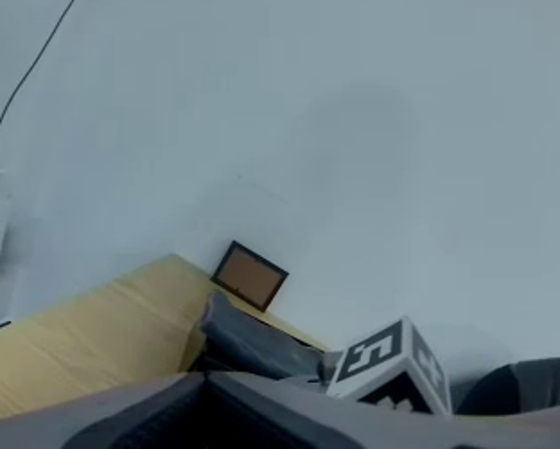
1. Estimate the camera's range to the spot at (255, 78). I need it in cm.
The spot at (255, 78) sits 60.5 centimetres from the camera.
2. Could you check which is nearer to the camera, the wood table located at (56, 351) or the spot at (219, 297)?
In this photo, of the wood table located at (56, 351) and the spot at (219, 297), the one closer to the camera is the wood table located at (56, 351).
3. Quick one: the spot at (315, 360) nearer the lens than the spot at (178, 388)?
No
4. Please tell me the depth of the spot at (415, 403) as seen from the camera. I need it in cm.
The range from the camera to the spot at (415, 403) is 14.6 centimetres.
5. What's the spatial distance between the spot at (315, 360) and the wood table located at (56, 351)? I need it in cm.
The direct distance between the spot at (315, 360) and the wood table located at (56, 351) works out to 33.8 centimetres.
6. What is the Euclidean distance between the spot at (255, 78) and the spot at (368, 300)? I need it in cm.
The Euclidean distance from the spot at (255, 78) to the spot at (368, 300) measures 58.5 centimetres.
